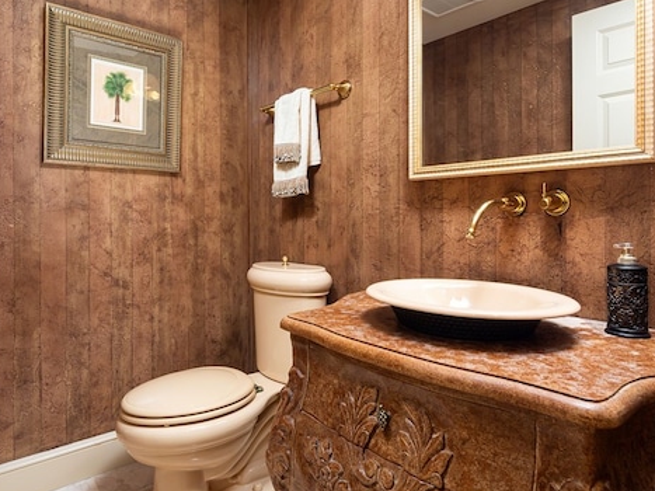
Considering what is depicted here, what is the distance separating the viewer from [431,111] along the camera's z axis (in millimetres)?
1416

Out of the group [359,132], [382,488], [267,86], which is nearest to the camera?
[382,488]

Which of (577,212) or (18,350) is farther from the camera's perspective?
(18,350)

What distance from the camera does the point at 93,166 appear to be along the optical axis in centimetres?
167

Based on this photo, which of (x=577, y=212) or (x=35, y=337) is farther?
(x=35, y=337)

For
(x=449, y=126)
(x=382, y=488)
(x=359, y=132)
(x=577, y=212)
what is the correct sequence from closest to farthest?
(x=382, y=488), (x=577, y=212), (x=449, y=126), (x=359, y=132)

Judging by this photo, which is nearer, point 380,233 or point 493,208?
point 493,208

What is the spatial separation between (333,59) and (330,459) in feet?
4.81

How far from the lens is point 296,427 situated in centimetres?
102

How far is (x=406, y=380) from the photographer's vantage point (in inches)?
31.7

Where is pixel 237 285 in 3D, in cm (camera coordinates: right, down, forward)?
(-46, 21, 213)

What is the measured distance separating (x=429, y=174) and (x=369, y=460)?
2.90ft

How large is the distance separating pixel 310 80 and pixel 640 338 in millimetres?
1459

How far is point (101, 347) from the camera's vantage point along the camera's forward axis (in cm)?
169

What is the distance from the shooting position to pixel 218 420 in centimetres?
131

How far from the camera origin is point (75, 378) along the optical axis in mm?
1619

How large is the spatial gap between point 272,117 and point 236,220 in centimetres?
54

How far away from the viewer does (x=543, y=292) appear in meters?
1.06

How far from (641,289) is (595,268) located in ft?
0.63

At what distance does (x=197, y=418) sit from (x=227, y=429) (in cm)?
11

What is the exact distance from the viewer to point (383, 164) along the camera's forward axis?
5.12 ft

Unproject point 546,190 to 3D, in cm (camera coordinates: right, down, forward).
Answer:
(58, -15, 120)

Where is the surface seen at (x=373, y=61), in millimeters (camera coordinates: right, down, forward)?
(162, -668, 1593)
